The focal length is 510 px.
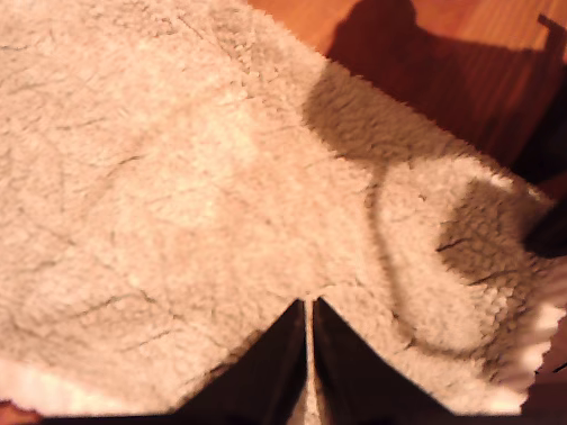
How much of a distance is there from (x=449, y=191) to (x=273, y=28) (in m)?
0.092

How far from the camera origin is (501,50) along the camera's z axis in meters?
0.230

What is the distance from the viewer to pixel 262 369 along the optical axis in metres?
0.094

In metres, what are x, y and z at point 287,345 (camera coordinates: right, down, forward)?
(0.001, 0.027, 0.103)

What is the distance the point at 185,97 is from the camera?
0.178 metres

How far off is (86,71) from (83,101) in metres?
0.011

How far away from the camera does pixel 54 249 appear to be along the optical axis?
15.8 centimetres

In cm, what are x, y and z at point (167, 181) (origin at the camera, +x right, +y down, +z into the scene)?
(-3.9, -1.0, 17.1)

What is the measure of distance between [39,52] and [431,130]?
0.469 feet

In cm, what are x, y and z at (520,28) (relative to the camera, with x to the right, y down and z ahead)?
(11.1, -8.6, 23.6)

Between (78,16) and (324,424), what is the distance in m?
0.154

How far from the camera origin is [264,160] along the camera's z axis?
180 millimetres

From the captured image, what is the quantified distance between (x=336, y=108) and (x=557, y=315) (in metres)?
0.113

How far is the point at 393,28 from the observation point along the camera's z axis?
21.6 centimetres

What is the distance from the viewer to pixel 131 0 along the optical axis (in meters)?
0.183

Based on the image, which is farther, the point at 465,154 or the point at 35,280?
the point at 465,154

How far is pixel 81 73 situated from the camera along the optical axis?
0.172m

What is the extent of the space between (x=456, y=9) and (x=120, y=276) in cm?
18.3

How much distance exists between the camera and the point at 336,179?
18.5 cm
